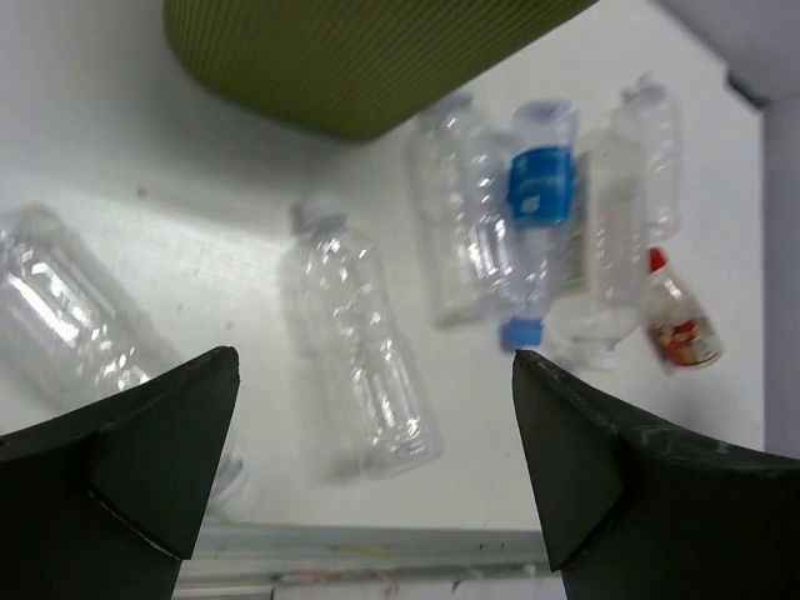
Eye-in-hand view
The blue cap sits 456 mm from the camera.
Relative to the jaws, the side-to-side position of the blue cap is 125 mm to the right.
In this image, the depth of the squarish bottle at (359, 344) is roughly 395 mm.
